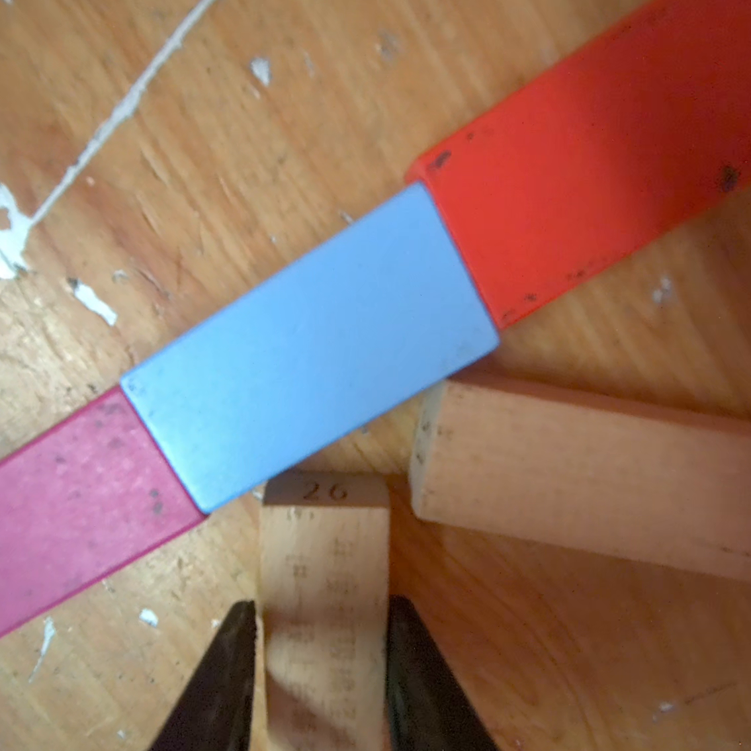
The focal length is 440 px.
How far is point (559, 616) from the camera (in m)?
0.100
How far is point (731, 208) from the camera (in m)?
0.082
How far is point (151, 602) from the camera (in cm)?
10.6
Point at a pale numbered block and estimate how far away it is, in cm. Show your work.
Location: (326, 549)
Edges: (258, 625), (386, 624)
Apparent size = √((386 − 258)² + (625 − 624)²) = 128 px
True size ≈ 2.4 cm
Distance = focal length × true size / apparent size = 440 × 2.4 / 128 = 8.2 cm
